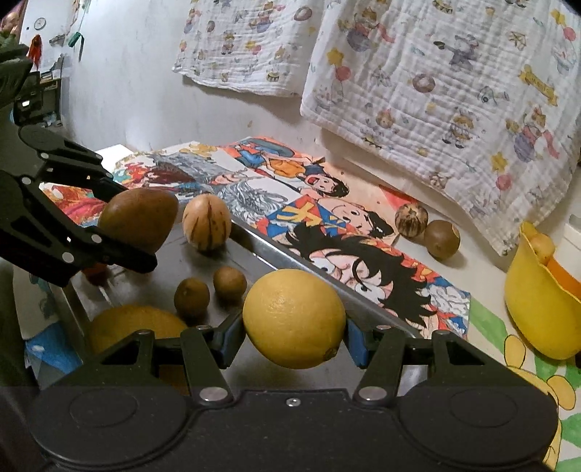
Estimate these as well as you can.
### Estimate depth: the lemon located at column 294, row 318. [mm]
116

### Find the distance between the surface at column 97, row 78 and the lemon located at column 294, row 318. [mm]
1915

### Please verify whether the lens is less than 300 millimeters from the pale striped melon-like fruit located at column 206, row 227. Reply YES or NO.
YES

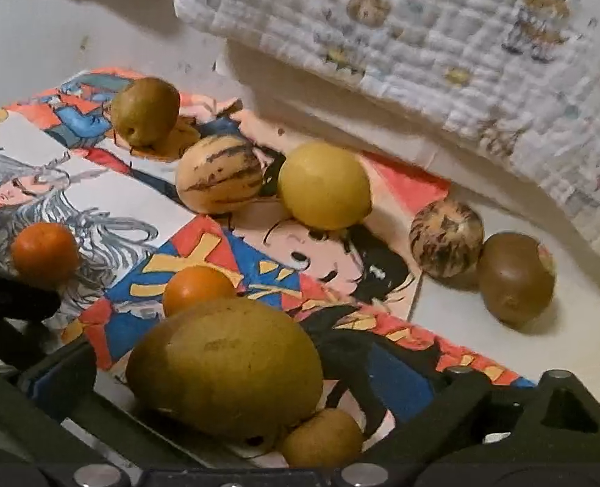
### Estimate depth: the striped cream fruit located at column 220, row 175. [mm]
258

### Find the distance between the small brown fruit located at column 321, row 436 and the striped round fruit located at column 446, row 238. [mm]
158

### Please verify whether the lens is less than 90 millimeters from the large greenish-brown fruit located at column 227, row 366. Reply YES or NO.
NO

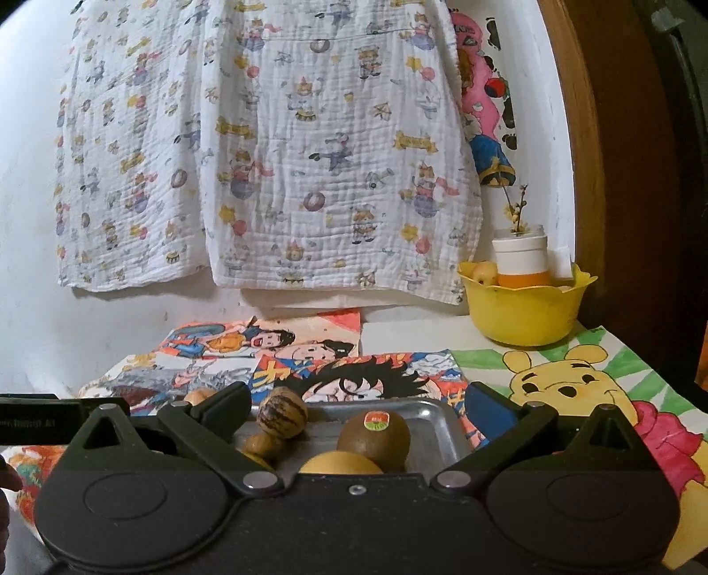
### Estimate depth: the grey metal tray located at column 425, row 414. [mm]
307

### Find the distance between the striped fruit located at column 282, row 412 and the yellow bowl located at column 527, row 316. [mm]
315

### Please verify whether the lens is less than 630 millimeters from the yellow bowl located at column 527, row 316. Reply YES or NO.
YES

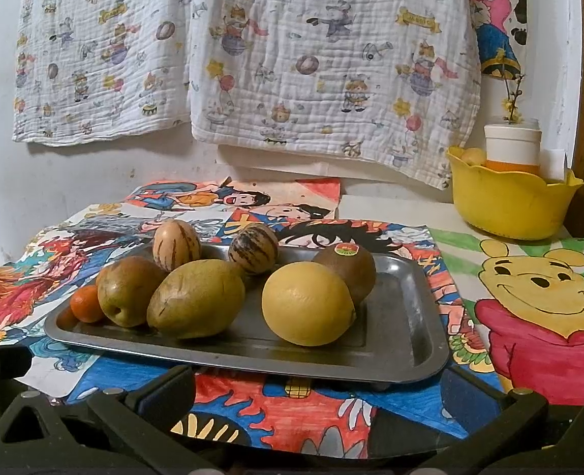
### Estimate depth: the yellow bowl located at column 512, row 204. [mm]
416

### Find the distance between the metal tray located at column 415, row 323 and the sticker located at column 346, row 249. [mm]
77

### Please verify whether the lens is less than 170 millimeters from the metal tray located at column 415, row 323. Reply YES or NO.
NO

